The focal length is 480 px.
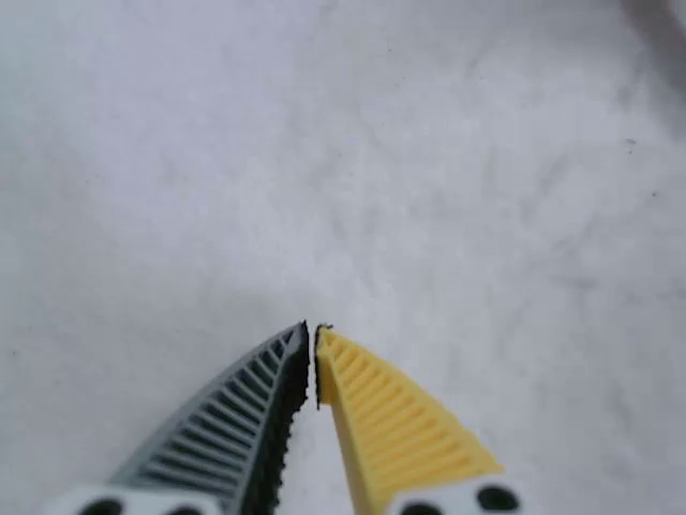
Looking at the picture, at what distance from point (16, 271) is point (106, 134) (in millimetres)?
49

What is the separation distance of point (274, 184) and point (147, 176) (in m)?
0.039

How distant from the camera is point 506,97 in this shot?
15.7 cm

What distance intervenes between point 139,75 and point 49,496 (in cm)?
12.7

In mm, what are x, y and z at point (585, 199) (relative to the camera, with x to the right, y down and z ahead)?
(76, -19, 153)

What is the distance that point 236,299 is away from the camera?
0.477ft

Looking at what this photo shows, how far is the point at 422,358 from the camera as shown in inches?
5.70

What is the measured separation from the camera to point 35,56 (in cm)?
15.4

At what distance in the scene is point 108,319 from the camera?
0.143m

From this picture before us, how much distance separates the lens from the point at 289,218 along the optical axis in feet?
0.490

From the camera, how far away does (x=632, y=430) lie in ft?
0.472

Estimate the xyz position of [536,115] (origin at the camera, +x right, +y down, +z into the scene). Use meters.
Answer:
(0.062, -0.046, 0.157)

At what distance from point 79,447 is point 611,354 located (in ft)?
0.517

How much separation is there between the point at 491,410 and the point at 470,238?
0.169 feet

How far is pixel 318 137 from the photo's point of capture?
153mm

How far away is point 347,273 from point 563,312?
0.219 ft

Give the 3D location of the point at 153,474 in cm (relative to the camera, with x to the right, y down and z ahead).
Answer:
(-3.2, 3.6, 8.2)

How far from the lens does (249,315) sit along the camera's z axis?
0.475 ft
